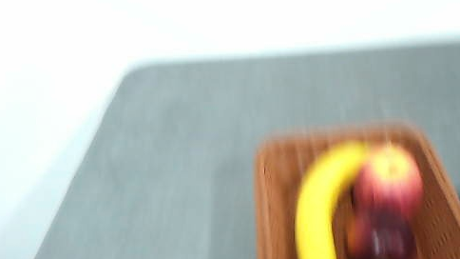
Q: what move in the camera's directions, left/right, up/down and forward/back, gets the red-orange apple at 390,181 to where the banana at 335,170 is?
A: left: 5 cm; up: 1 cm; forward: 4 cm B: right: 5 cm; up: 1 cm; forward: 4 cm
A: A
Q: Robot gripper fingers open to 10 cm: is the red-orange apple too wide to fit between them?
A: No B: Yes
A: A
